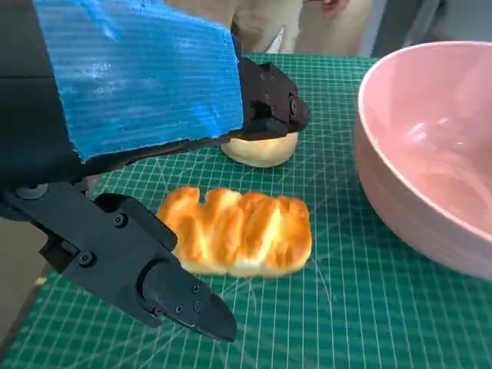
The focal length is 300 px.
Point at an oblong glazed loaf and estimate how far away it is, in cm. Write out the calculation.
Pixel: (239, 233)
Opposite edges: (231, 275), (237, 191)
Apparent span = sqrt((237 - 231)**2 + (275 - 191)**2) = 84 px
Physical span ~ 5.9 cm
Distance = focal length * physical span / apparent span = 300 * 5.9 / 84 = 21.1 cm
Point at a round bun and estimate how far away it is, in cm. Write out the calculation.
Pixel: (260, 150)
Opposite edges: (227, 155), (295, 148)
Apparent span = sqrt((295 - 227)**2 + (155 - 148)**2) = 68 px
Physical span ~ 6.4 cm
Distance = focal length * physical span / apparent span = 300 * 6.4 / 68 = 28.2 cm
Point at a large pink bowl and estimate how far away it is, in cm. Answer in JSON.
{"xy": [430, 154], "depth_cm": 27.6}
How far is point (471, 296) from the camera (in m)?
0.208
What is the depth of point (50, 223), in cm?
6.9
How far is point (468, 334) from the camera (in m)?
0.193
